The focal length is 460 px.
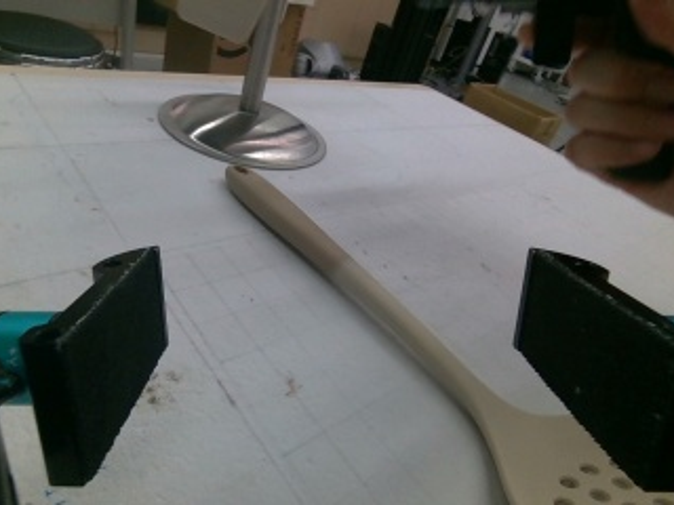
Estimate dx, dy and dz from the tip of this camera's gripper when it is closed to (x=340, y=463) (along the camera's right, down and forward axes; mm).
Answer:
(1, 73, 61)

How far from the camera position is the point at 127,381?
3.10 inches

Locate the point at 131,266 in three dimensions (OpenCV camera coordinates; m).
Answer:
(-0.038, 0.003, 0.083)

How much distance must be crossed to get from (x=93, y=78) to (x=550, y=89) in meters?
4.074

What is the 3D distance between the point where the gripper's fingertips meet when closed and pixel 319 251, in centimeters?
14.7

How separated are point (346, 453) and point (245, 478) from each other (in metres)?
0.042

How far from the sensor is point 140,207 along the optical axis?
0.868 ft

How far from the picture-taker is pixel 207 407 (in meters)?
0.175

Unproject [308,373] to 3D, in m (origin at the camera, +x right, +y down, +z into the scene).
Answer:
(-0.013, 0.054, 0.205)

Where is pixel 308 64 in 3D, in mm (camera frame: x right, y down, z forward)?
(-156, -1009, 2438)

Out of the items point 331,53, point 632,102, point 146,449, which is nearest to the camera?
point 146,449

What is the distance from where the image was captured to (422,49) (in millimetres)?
2417

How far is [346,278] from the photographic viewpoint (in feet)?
0.824

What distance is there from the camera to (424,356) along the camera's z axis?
0.229m

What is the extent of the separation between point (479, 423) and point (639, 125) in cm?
15.3

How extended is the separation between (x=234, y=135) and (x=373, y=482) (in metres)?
0.284

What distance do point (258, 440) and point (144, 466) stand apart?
42 millimetres

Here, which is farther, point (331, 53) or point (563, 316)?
point (331, 53)

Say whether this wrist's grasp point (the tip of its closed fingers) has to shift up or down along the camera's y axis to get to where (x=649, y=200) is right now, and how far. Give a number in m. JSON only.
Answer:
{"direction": "up", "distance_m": 0.033}

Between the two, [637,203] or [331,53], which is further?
[331,53]

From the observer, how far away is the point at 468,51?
3149mm

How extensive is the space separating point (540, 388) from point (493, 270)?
0.105m

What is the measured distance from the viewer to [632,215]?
54.2 cm

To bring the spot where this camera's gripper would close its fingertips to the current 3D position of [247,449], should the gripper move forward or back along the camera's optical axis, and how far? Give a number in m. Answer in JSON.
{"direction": "forward", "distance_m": 0.053}

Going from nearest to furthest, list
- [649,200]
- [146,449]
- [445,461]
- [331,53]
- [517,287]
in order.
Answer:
[146,449] < [445,461] < [649,200] < [517,287] < [331,53]

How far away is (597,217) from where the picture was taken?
0.495m

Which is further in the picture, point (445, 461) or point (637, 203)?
point (637, 203)
